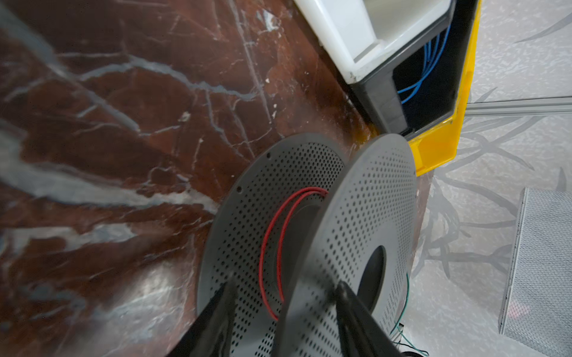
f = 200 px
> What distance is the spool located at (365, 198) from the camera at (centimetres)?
Approximately 10.7 cm.
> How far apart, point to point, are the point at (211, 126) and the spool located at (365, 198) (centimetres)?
Approximately 9.1 cm.
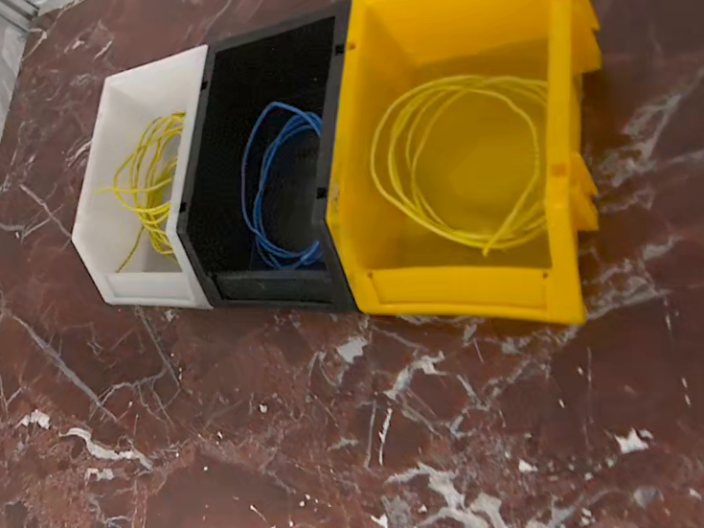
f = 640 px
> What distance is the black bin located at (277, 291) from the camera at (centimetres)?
Approximately 44.2 cm.
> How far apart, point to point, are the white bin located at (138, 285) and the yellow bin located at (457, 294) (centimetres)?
Approximately 25.5 cm.
